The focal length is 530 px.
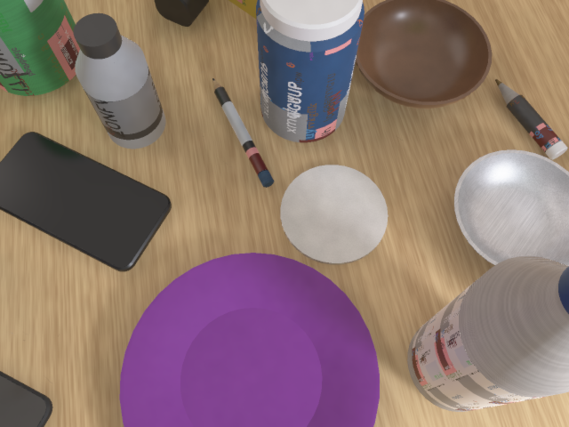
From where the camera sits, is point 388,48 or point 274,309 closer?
point 274,309

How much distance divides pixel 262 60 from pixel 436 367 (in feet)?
0.808

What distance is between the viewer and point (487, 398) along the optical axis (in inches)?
11.85

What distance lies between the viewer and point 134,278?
42.1 centimetres

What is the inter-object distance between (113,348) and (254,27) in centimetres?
32.6

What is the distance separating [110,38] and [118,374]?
9.45 inches

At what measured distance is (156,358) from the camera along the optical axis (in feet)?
1.264

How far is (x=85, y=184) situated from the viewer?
44.4cm

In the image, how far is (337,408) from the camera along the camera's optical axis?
14.75 inches

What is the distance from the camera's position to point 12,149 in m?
0.457

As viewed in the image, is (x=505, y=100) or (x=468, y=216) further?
(x=505, y=100)

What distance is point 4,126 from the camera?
18.72 inches

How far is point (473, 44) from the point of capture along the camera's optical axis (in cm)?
49.2

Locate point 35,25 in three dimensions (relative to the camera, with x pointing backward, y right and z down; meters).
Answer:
(-0.422, -0.197, -0.149)

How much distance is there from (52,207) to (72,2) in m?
0.231

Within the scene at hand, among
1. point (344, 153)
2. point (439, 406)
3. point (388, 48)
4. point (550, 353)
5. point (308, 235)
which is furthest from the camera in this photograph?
point (388, 48)

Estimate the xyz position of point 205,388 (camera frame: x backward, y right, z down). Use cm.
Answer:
(-38.5, -5.7, 12.6)
